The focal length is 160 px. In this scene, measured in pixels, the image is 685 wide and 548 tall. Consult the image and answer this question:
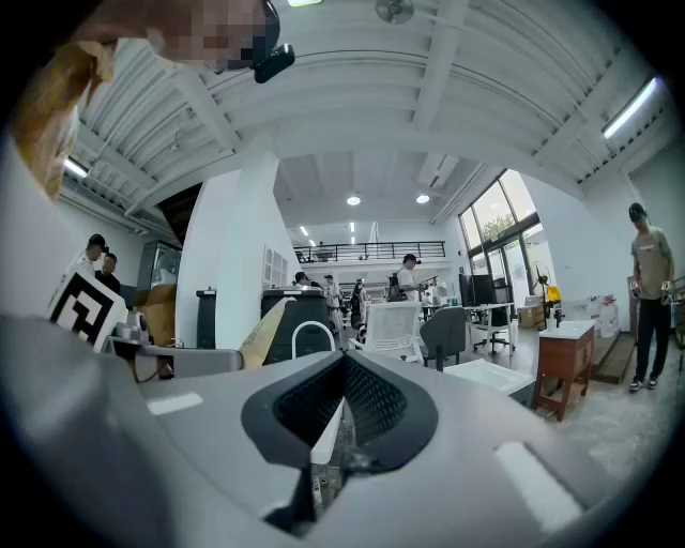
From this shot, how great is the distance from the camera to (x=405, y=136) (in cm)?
118.3

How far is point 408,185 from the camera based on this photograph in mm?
5320

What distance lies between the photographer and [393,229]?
6.600m

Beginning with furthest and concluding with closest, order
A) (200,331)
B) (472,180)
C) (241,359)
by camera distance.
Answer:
(472,180), (200,331), (241,359)

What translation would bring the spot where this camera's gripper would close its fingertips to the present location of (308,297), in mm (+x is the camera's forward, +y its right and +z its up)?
(1113, -275, -151)

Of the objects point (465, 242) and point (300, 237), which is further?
point (300, 237)

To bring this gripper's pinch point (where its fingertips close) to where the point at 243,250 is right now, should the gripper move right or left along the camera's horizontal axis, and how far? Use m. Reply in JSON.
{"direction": "left", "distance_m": 0.661}

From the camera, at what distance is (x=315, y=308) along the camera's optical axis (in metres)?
1.228

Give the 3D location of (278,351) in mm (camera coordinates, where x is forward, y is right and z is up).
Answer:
(1079, -495, -605)

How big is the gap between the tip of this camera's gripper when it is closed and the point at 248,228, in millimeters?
1167

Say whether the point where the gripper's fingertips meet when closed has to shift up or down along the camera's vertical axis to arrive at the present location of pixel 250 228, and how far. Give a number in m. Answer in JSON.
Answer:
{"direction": "up", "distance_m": 0.353}

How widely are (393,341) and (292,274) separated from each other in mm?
3187

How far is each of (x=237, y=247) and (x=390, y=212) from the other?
6334 mm

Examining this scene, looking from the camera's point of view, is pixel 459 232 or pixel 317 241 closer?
pixel 459 232

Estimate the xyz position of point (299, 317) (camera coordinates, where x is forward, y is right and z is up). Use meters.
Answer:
(1.172, -0.350, -0.355)

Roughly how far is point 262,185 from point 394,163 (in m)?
4.932

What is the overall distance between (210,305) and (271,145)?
1.606 metres

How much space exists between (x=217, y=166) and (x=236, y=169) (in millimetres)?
292

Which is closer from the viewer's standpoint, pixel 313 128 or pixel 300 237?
pixel 313 128

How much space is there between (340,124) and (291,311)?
1707mm

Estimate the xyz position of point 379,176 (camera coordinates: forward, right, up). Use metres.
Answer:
(5.092, 1.197, 3.314)

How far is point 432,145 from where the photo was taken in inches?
48.02

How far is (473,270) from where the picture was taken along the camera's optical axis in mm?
4857

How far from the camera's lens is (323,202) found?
20.534 ft

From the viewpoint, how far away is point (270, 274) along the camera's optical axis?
258.1 centimetres

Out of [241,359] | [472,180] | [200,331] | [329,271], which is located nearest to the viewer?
[241,359]

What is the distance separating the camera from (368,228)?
6754 millimetres
